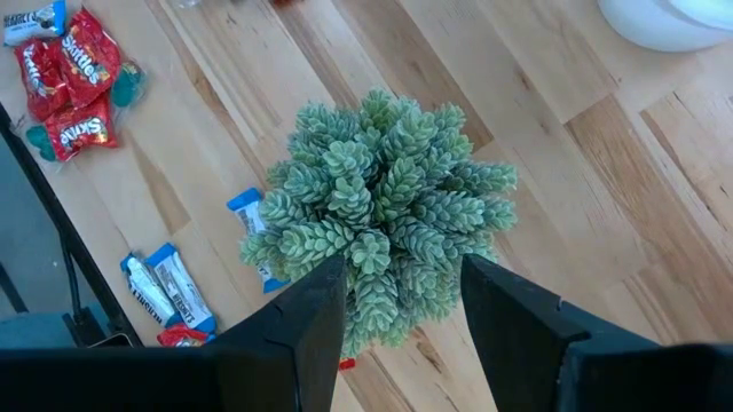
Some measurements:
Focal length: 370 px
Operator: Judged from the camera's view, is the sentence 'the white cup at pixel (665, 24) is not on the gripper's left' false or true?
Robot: true
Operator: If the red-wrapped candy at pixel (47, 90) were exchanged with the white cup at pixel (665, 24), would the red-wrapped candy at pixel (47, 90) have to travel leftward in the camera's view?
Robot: no
